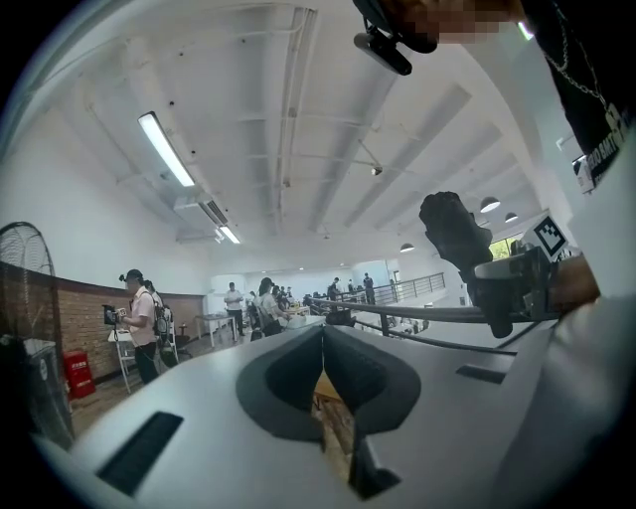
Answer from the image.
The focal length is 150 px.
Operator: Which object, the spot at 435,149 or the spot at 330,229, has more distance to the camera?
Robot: The spot at 330,229 is further away.
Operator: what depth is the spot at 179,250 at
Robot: 302 cm or so.
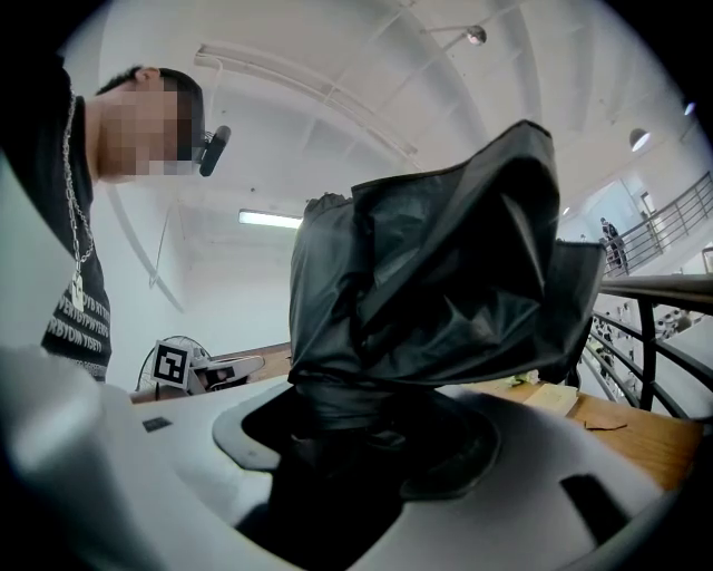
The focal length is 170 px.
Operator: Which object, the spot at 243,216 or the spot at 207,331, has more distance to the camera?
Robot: The spot at 207,331 is further away.
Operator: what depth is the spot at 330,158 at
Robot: 182 cm or so.
